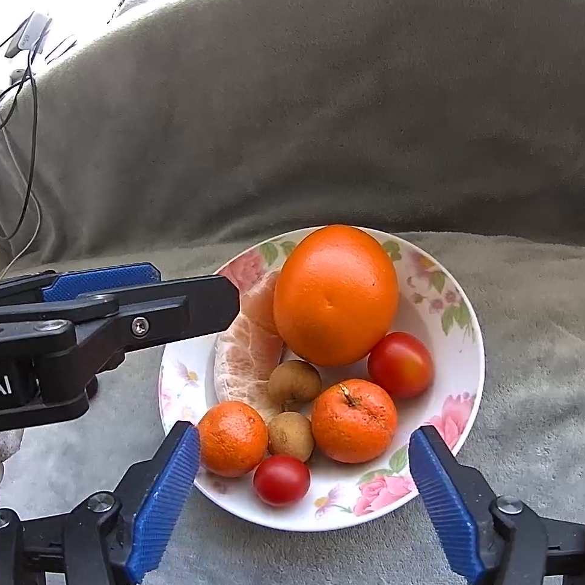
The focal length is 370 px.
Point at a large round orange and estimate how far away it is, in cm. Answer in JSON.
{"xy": [337, 289], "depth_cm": 17.0}
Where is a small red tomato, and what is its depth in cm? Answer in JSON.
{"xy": [401, 365], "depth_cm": 17.4}
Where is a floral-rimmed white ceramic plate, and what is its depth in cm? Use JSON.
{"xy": [347, 495], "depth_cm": 15.9}
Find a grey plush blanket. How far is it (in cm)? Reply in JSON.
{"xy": [437, 99], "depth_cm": 18.1}
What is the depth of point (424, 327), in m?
0.199
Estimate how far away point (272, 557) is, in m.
0.170
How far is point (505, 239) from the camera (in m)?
0.236
